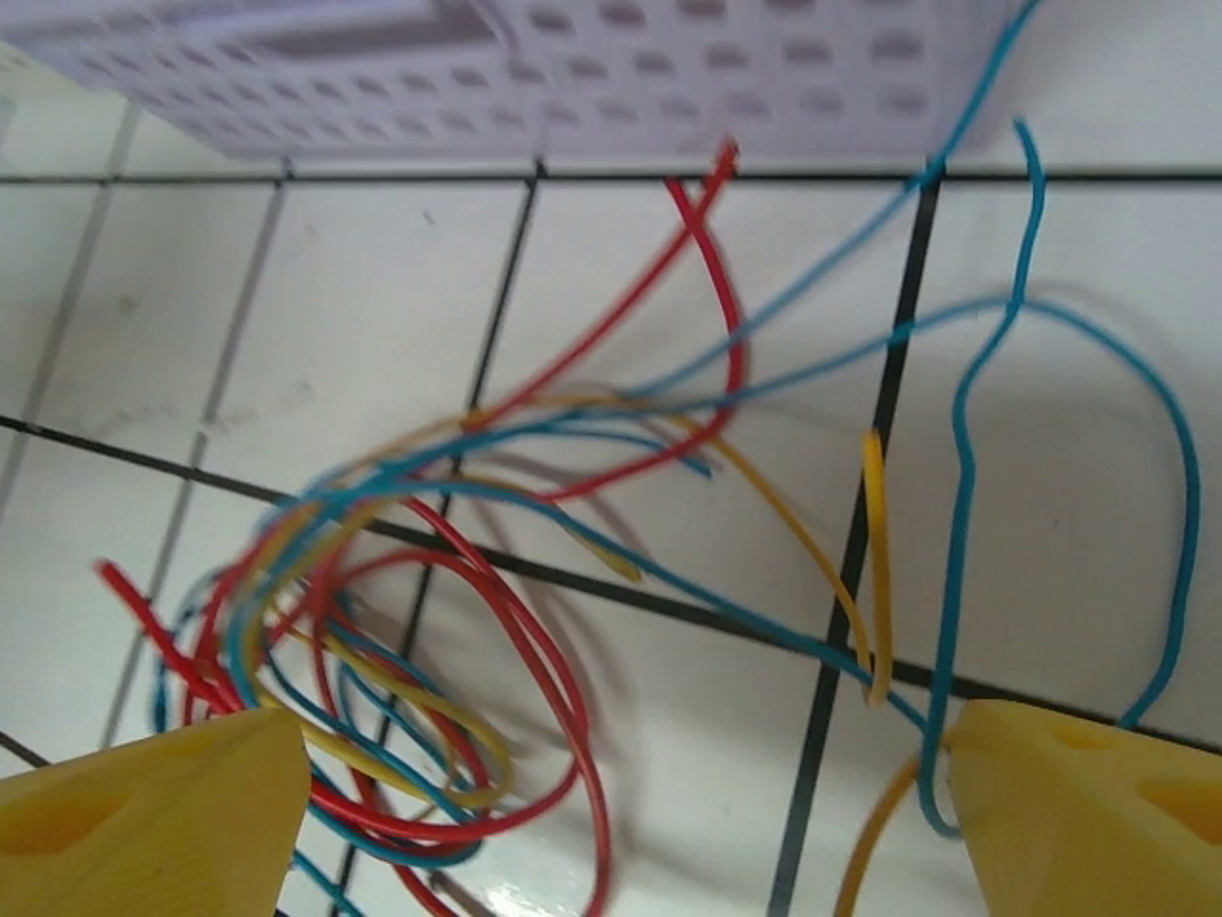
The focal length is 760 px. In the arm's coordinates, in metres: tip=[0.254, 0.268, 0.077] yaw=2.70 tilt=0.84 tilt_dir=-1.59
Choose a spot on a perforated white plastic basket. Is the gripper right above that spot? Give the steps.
Perforated white plastic basket: at (302, 77)
Going straight down, the gripper lands at: (763, 721)
Offset right in the picture ≈ -0.085 m
Offset up in the picture ≈ 0.147 m
Picture right, in the arm's axes = (cos(yaw), sin(yaw)) = (cos(2.70), sin(2.70)) = (-0.904, 0.427)
Picture up, in the arm's axes = (-sin(yaw), cos(yaw)) = (-0.427, -0.904)
Move = offset right · picture right + offset up · picture up = -0.085 · (-0.904, 0.427) + 0.147 · (-0.427, -0.904) = (0.014, -0.169) m
Goal = tip + move = (0.254, 0.268) + (0.014, -0.169) = (0.268, 0.099) m
Length of the move = √(0.014² + (-0.169)²) = 0.170 m
Lined up (within 0.02 m)? 0.170 ≥ 0.02, so no
